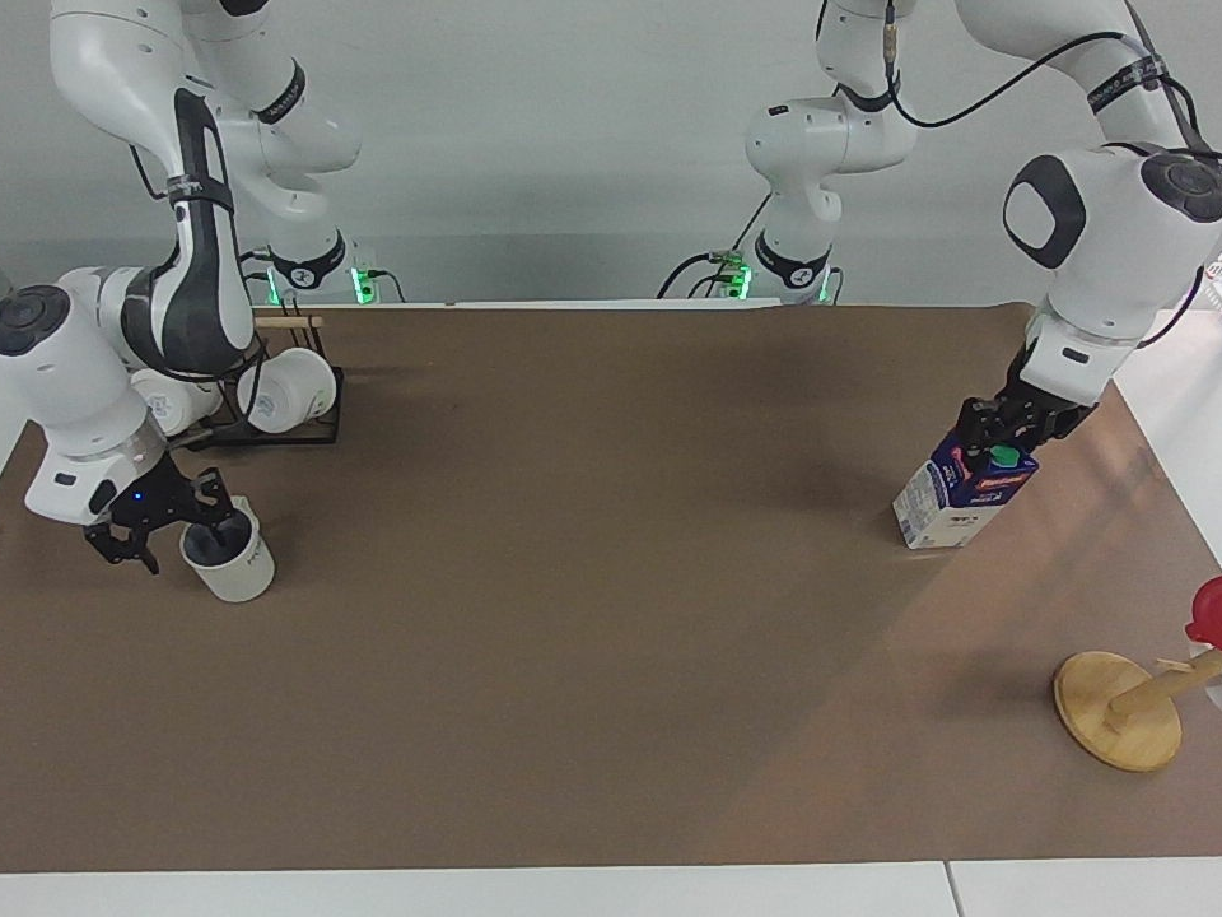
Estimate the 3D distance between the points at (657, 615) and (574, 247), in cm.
122.4
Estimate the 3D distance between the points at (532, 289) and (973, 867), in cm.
158.9
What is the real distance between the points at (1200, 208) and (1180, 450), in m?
0.67
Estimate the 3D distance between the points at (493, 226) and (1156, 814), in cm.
160.0
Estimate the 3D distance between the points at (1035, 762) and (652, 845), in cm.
43.2
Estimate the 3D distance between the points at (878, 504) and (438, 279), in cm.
131.2
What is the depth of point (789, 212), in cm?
122.5
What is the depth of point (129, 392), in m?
0.71
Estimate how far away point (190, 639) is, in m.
0.91
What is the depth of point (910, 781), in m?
0.84
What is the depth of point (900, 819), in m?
0.81
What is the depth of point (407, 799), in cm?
81.9
